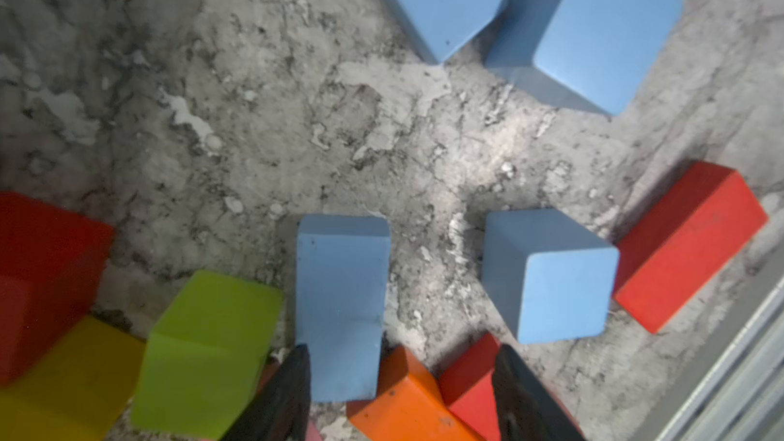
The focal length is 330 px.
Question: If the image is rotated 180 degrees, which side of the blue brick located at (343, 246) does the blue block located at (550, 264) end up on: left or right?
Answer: left

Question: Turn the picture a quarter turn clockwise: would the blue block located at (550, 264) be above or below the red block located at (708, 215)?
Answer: above

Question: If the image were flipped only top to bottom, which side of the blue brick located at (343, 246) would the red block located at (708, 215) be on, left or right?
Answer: right

